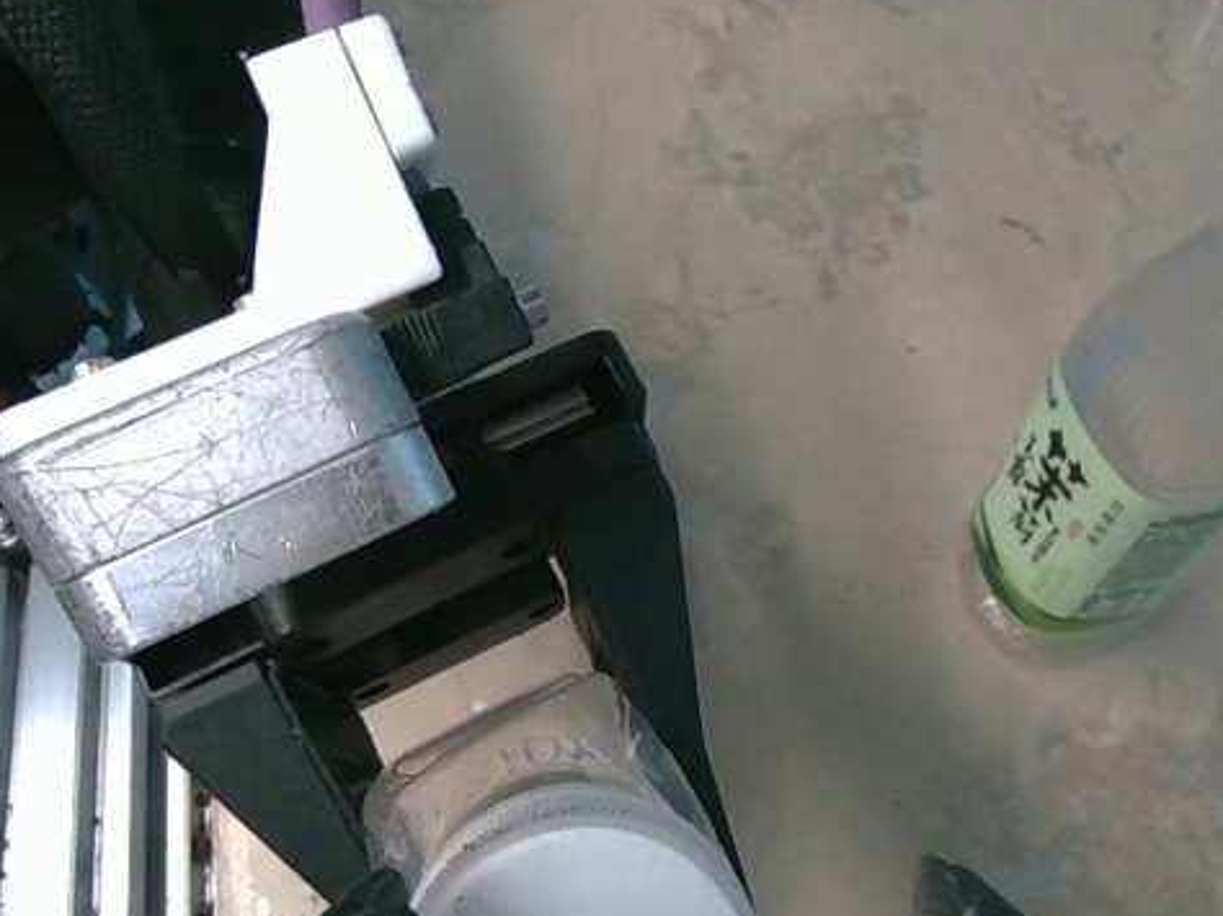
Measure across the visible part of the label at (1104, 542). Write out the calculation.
Real size ≈ 6.1 cm
Endpoints: (1001, 469), (1167, 587)
Size in the image = √((1167 - 1001)² + (587 - 469)²) = 204 px
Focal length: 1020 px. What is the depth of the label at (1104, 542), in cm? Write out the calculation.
Distance from the camera = focal length × real size / size in the image = 1020 × 6.1 / 204 = 30.5 cm
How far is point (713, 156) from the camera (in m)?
0.484
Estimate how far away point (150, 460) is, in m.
0.101
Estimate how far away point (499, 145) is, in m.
0.484
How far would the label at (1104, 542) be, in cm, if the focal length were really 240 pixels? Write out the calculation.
Distance from the camera = focal length × real size / size in the image = 240 × 6.1 / 204 = 7.2 cm
